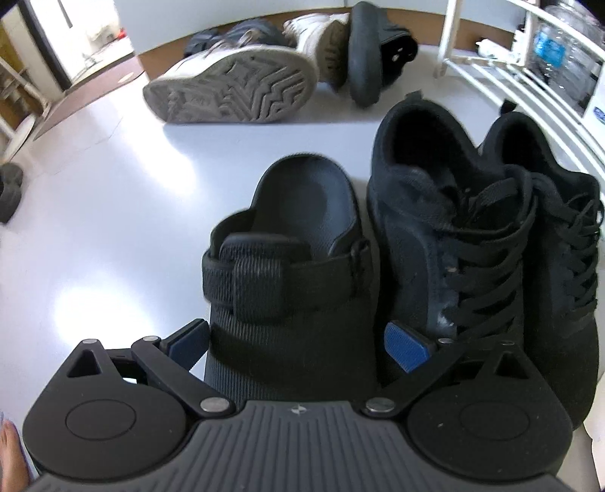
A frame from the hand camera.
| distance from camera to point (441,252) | 13.8 centimetres |
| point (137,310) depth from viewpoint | 24.3 centimetres |
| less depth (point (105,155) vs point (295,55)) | Point (295,55) |
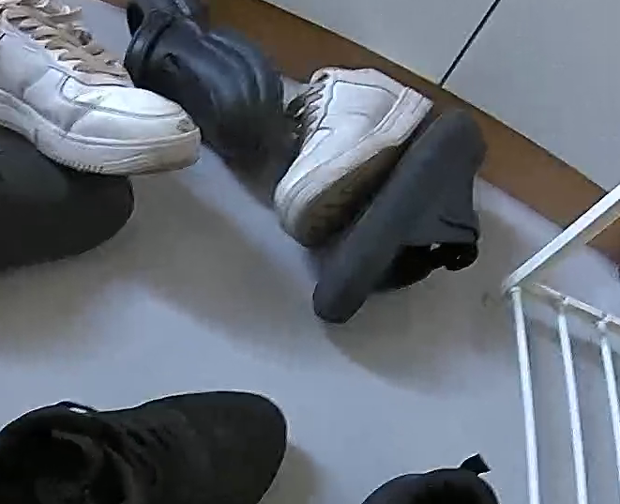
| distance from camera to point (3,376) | 47.3 centimetres |
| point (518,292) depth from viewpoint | 68.9 centimetres |
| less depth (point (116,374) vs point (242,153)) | Point (116,374) |
